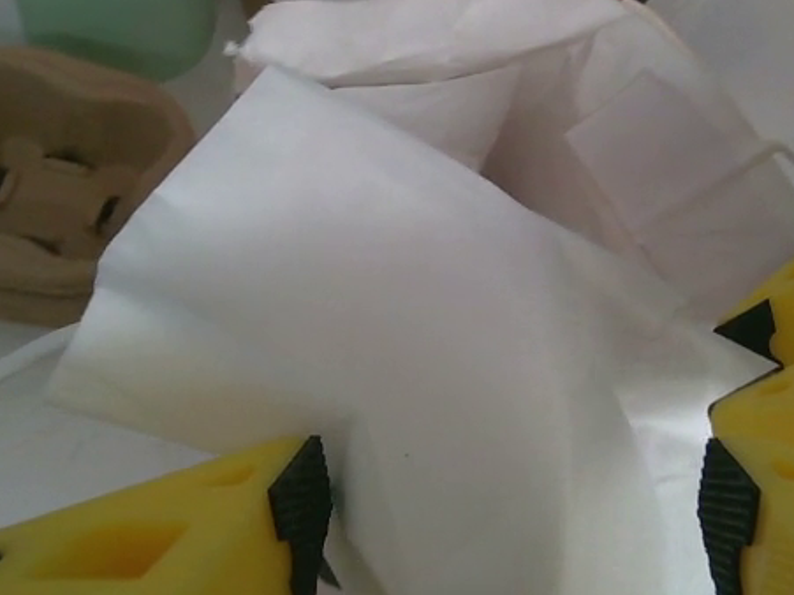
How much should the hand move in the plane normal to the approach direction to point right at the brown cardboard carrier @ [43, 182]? left by 0.212 metres; down by 0.050 metres
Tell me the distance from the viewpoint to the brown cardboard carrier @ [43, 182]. about 0.313 metres
